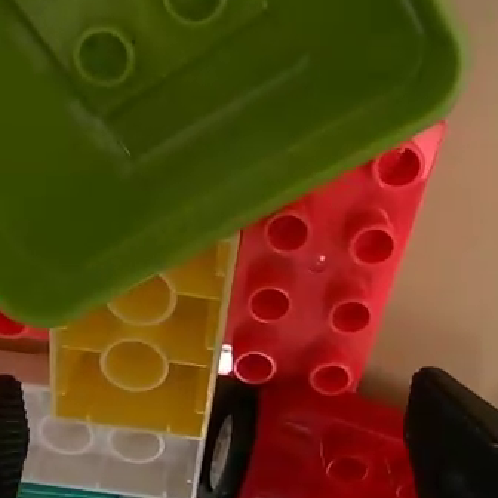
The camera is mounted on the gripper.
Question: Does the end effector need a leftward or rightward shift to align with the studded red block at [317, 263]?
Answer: Right.

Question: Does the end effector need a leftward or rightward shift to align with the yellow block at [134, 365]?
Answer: Left.

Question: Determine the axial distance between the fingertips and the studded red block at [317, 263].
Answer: Approximately 2.7 cm.

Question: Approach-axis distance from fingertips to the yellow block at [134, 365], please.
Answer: Approximately 1.8 cm.

